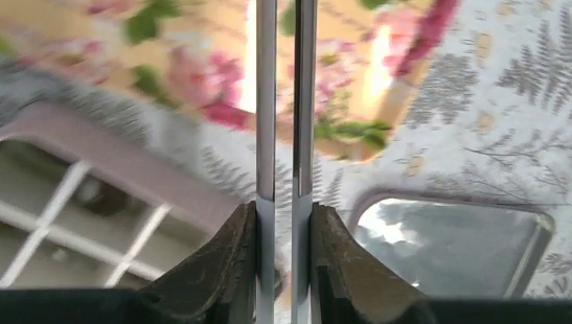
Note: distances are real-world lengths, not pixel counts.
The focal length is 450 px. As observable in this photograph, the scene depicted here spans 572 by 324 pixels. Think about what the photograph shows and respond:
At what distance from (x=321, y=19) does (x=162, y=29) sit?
0.093 m

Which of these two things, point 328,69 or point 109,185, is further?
point 328,69

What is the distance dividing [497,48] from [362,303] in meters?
0.293

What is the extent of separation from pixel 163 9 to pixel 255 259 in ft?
0.569

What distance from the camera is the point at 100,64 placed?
0.254 m

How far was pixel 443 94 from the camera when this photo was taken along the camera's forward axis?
315mm

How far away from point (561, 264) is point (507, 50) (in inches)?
9.00

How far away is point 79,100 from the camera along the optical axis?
263mm

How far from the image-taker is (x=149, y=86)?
0.265 metres

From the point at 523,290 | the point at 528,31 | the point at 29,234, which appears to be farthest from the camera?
the point at 523,290

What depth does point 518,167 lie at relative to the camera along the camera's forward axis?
357 millimetres

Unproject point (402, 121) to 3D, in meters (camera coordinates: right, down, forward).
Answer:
(0.082, -0.028, 0.316)

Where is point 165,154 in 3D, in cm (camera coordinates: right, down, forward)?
(-7.6, -0.5, 28.8)

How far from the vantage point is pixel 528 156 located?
354 mm

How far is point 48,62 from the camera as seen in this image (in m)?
0.247

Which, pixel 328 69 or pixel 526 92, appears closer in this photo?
pixel 328 69

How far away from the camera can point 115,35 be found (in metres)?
0.250

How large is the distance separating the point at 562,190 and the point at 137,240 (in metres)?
0.344

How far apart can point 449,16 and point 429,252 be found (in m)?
0.191

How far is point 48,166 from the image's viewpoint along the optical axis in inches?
9.02

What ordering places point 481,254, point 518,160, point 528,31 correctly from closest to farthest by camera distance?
1. point 528,31
2. point 518,160
3. point 481,254

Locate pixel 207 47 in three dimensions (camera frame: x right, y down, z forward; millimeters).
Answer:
(-46, -67, 263)

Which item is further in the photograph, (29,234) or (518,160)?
(518,160)
